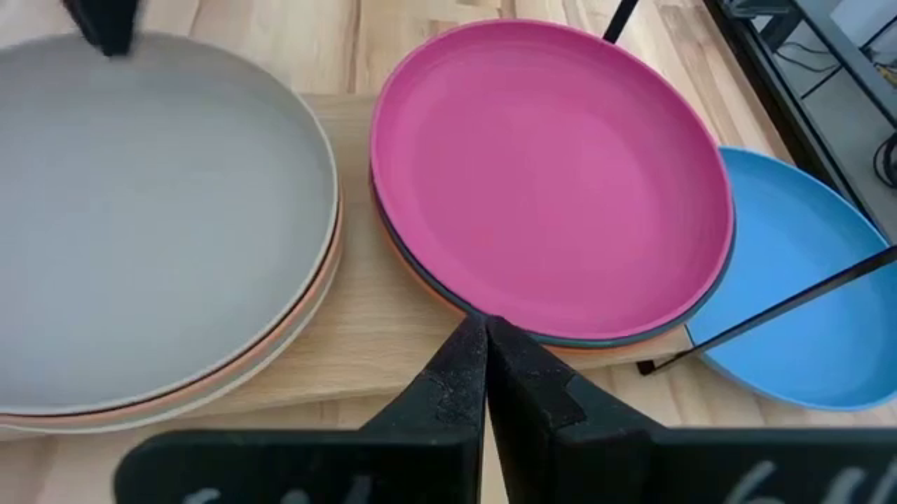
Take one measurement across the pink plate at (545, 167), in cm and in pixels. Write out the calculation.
Real span ≈ 19.0 cm
Opposite edges: (376, 106), (727, 256)
Span in pixels = √((727 − 376)² + (256 − 106)²) = 382 px
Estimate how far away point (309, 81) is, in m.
0.36
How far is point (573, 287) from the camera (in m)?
0.23
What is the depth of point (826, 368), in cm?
28.6
